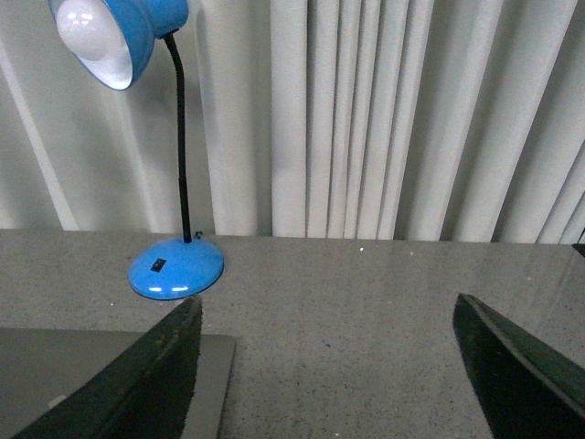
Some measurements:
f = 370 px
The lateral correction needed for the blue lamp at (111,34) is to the left.
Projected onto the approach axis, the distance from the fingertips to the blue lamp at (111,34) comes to 0.32m.
